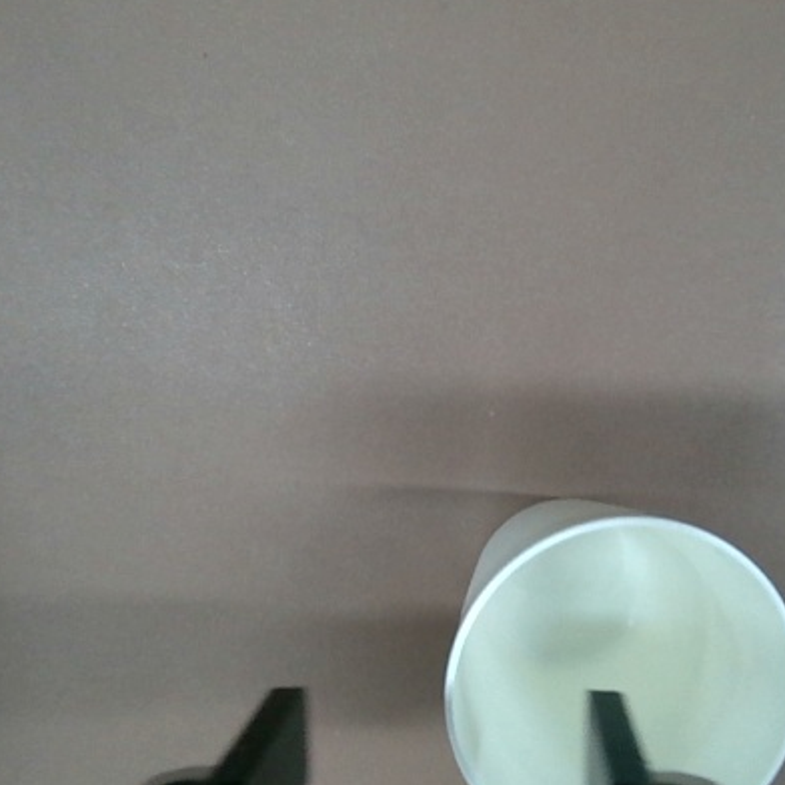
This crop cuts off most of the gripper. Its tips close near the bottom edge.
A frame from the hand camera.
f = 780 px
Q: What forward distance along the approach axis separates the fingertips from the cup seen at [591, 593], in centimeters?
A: 8.2 cm forward.
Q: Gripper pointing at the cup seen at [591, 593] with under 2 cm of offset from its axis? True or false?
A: False
